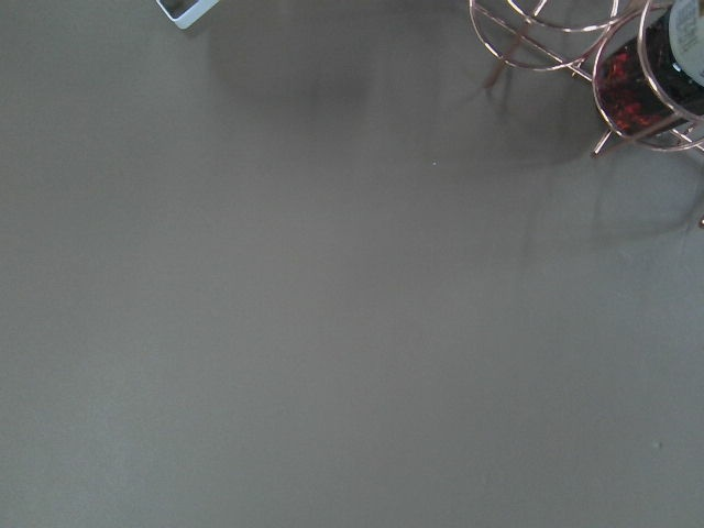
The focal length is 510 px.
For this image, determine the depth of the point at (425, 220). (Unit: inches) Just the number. 15.2
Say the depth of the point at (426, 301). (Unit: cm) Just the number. 38.8
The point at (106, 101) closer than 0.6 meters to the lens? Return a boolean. True
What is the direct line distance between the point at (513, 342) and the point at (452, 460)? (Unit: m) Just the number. 0.100
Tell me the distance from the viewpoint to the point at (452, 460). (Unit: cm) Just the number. 38.8
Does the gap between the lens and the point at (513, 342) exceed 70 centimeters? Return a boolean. False
